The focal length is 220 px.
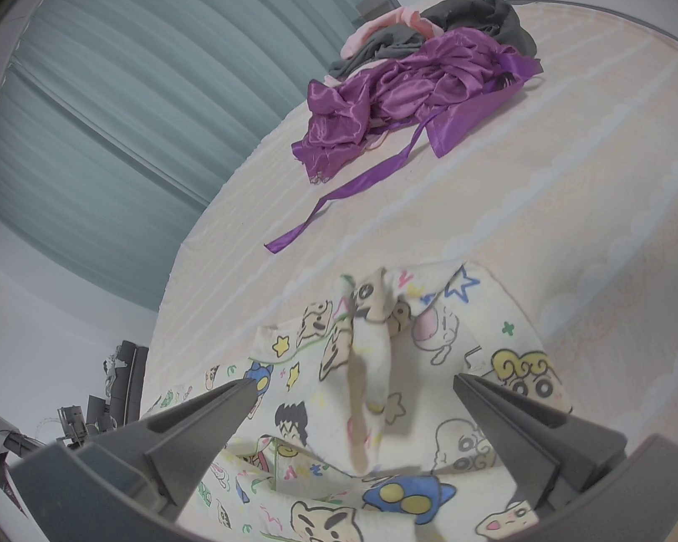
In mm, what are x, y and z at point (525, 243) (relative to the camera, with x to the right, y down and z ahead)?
(121, -18, 112)

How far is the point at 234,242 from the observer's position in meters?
0.48

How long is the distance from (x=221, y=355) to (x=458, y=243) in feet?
1.12

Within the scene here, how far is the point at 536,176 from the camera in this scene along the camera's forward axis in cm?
12.0

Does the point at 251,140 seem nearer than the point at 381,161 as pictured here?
No

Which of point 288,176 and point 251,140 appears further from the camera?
point 251,140

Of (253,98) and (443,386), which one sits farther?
(253,98)

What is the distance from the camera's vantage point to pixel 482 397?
0.06 meters

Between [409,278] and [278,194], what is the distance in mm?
370

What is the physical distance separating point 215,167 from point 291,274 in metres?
1.51

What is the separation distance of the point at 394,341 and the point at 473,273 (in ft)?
0.23

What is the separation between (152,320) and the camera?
1963mm

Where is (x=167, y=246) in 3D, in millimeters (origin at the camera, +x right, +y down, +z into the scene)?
(-1495, -213, 1599)

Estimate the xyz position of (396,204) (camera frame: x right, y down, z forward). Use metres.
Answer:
(0.055, -0.064, 0.201)

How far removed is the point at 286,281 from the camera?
26.2 centimetres

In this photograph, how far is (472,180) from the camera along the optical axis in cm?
15.7

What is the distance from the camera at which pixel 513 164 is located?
136mm

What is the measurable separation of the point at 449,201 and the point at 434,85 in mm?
160

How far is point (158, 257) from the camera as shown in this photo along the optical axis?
5.352 feet

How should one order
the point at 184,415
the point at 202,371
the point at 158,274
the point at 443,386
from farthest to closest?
the point at 158,274
the point at 202,371
the point at 443,386
the point at 184,415

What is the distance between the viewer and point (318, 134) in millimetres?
305

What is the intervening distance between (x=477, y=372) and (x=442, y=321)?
1.54 inches

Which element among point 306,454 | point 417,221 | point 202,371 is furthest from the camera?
point 202,371
